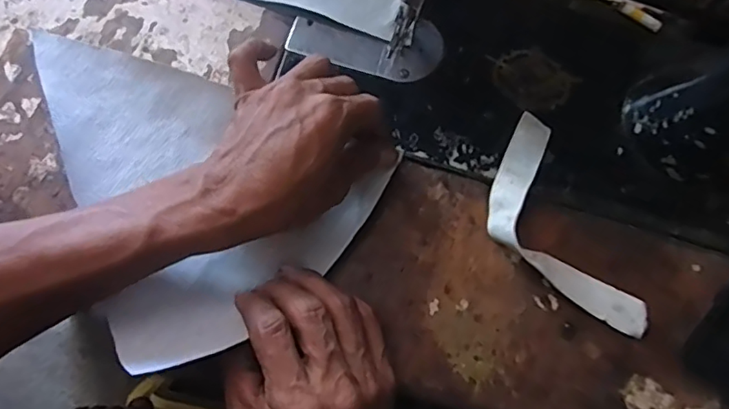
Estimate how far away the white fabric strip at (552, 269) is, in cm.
36.5
